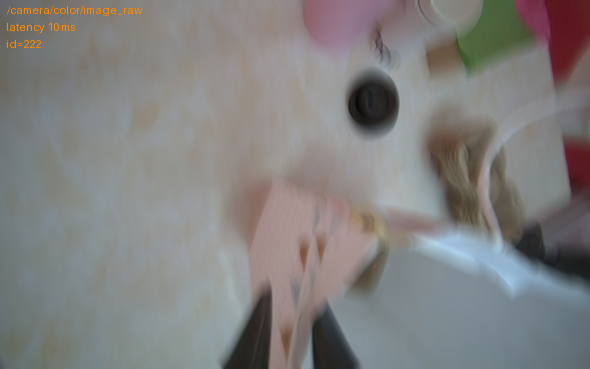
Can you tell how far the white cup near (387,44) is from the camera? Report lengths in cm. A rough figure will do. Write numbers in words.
thirty-three centimetres
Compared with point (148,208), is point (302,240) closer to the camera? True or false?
true
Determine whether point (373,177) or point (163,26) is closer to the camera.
point (163,26)
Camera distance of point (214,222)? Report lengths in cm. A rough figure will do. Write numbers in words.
thirty-two centimetres
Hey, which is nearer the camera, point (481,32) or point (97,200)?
point (97,200)
